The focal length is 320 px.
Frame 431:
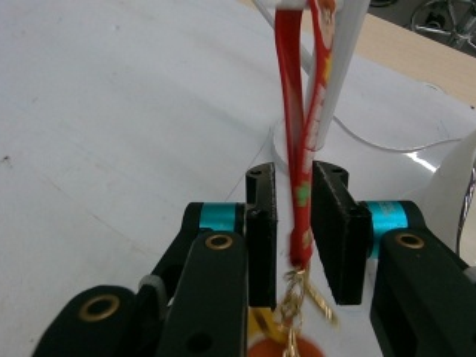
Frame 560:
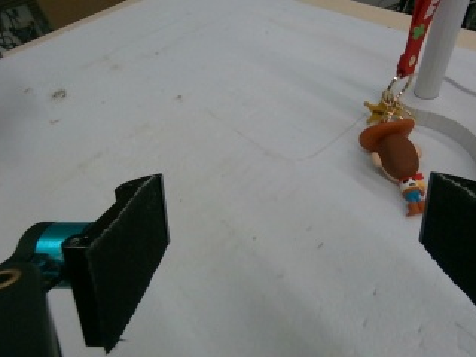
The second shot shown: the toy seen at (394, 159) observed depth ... 0.217 metres.
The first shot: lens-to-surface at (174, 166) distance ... 0.253 metres.
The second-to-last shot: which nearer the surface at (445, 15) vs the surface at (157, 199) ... The surface at (157, 199).
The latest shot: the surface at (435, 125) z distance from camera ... 0.255 metres.
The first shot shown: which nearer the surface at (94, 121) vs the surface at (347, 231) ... The surface at (347, 231).
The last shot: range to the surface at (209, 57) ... 0.396 metres.
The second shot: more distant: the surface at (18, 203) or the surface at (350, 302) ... The surface at (18, 203).
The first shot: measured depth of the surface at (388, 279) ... 0.064 metres.
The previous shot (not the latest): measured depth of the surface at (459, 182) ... 0.150 metres.
